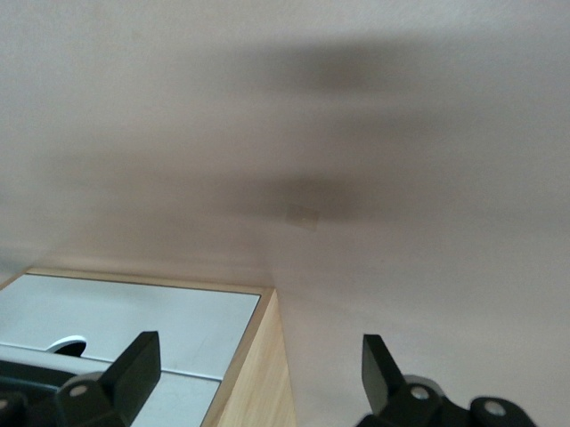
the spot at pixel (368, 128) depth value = 26.0 centimeters
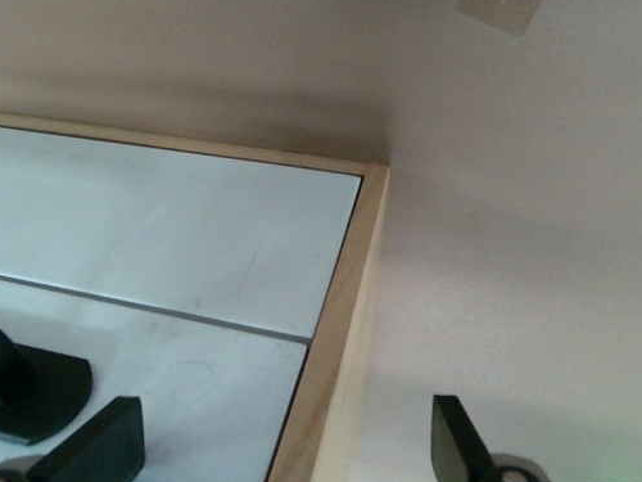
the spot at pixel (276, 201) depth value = 22.9 centimeters
